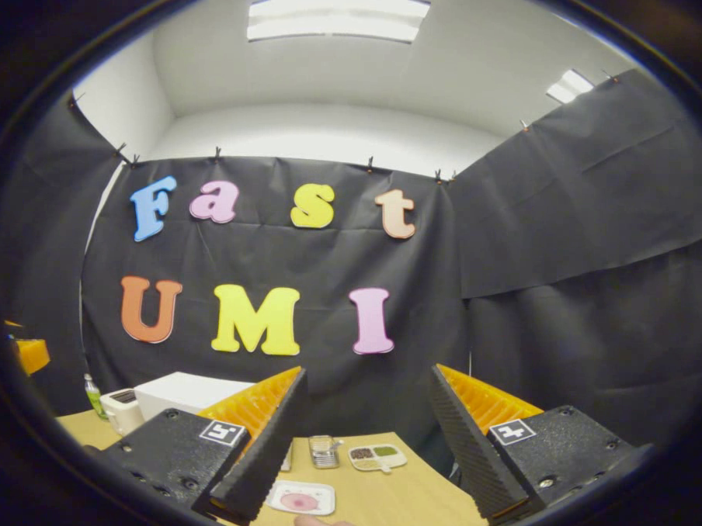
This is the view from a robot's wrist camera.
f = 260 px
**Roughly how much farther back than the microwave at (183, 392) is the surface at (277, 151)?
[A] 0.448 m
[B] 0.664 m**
B

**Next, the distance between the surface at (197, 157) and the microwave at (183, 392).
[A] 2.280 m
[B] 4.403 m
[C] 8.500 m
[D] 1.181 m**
D

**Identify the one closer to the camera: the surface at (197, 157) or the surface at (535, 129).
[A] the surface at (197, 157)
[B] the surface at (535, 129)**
B

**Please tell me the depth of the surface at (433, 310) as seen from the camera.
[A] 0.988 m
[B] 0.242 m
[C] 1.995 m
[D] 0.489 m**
A

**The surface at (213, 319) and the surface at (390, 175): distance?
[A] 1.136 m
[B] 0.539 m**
A

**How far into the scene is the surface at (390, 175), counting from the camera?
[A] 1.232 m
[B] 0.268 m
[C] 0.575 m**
A

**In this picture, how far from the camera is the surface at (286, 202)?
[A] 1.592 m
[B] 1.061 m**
B

